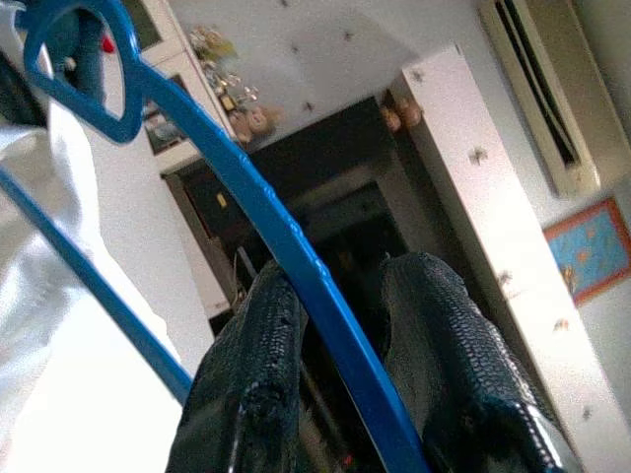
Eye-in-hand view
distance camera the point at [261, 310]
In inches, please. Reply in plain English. The depth of the point at [261, 310] is 3 in.
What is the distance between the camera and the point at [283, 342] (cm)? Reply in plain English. The point at [283, 342] is at a depth of 7 cm.
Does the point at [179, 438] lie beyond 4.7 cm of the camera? yep
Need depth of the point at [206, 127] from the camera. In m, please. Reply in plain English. From the viewpoint of this photo, the point at [206, 127] is 0.09 m away.
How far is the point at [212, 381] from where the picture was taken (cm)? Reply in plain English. Measured from the camera, the point at [212, 381] is 6 cm away.
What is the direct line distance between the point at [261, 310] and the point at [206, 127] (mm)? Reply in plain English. The estimated distance from the point at [206, 127] to the point at [261, 310] is 44 mm.
